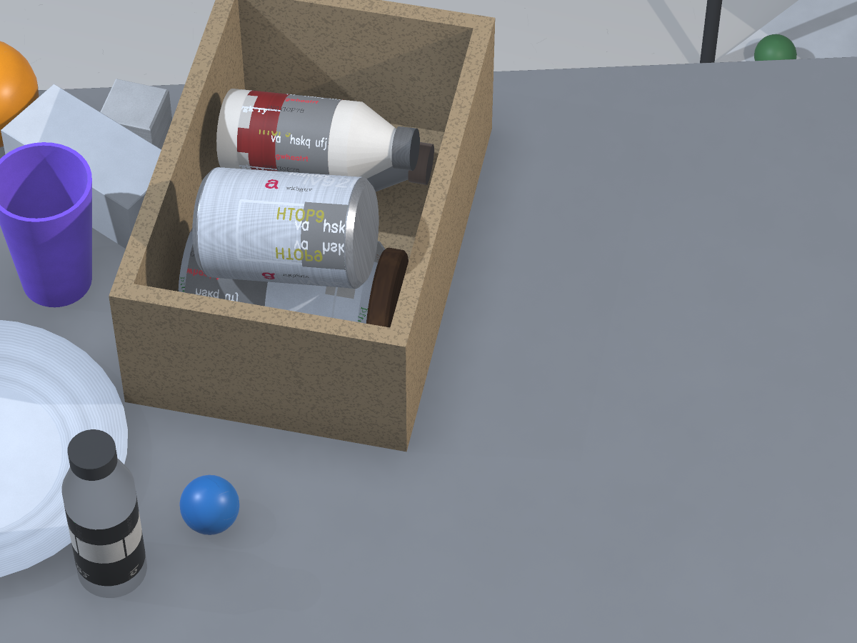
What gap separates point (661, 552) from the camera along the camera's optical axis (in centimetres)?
179.1

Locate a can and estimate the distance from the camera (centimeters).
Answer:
(286,227), 175.9 centimeters

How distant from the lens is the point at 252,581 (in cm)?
177.7

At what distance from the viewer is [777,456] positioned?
1.839 meters

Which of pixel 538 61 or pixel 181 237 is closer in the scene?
pixel 181 237

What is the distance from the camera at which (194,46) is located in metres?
3.313

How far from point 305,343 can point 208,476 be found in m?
0.112

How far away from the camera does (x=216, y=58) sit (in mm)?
1907

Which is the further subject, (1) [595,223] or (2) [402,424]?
(1) [595,223]

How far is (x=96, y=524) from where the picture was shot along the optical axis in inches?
66.87

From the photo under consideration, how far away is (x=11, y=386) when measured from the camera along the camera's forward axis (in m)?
1.868

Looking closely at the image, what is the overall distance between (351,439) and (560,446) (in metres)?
0.143

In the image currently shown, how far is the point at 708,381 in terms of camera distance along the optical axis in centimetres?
187.7

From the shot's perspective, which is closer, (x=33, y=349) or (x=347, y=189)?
(x=347, y=189)

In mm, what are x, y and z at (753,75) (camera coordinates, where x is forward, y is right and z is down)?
(2051, 247, -188)

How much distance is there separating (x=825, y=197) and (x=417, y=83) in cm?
31.2

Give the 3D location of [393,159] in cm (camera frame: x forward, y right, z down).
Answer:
(188.2, -2.4, -11.3)

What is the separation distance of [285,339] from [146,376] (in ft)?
0.403
